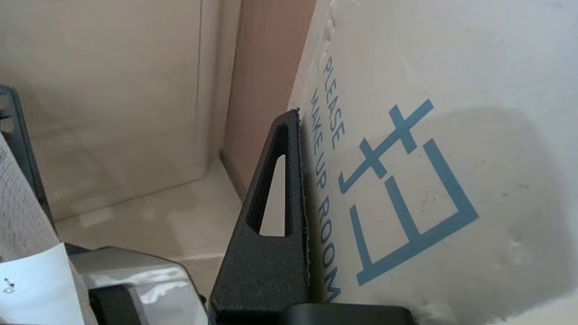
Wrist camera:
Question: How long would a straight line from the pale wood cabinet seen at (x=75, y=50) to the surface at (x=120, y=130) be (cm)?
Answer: 23.4 centimeters

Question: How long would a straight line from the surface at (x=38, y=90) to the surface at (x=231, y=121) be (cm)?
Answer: 48.1 centimeters

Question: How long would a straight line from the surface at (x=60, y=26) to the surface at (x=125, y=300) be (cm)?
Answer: 48.7 centimeters

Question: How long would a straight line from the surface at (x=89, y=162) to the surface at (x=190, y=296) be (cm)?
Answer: 43.4 centimeters

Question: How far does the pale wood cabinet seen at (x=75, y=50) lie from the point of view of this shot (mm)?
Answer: 668 millimeters

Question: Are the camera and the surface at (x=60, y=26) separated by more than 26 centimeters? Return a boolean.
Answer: true

